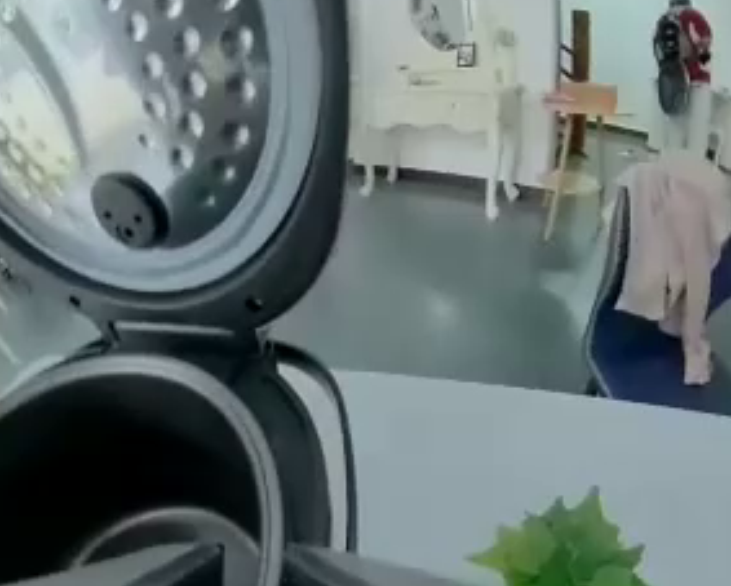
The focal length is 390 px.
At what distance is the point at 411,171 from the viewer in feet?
10.358

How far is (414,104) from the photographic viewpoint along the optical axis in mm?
2496

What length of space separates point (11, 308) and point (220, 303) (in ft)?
10.697

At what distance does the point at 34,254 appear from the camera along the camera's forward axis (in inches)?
7.47

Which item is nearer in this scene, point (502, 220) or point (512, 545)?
point (512, 545)

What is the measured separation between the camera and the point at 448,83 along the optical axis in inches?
100.61

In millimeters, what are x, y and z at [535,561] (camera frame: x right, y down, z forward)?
(115, 159, 209)

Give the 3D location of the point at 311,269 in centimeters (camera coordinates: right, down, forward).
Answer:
(-2.3, -1.0, 16.5)

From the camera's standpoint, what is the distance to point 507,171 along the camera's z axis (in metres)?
2.602

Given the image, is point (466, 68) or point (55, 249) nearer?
point (55, 249)

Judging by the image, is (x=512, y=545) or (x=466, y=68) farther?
(x=466, y=68)

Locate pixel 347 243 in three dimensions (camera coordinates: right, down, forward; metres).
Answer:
(-0.106, -0.300, 2.413)

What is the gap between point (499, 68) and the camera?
92.40 inches

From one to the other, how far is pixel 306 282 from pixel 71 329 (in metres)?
2.408

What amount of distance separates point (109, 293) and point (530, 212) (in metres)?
2.718

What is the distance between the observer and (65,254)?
0.195 meters

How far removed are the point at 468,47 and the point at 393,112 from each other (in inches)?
24.76

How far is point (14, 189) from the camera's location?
0.576 feet

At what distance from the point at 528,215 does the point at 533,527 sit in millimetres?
2574

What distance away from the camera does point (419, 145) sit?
2.941 m

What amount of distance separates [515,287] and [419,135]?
1483 mm
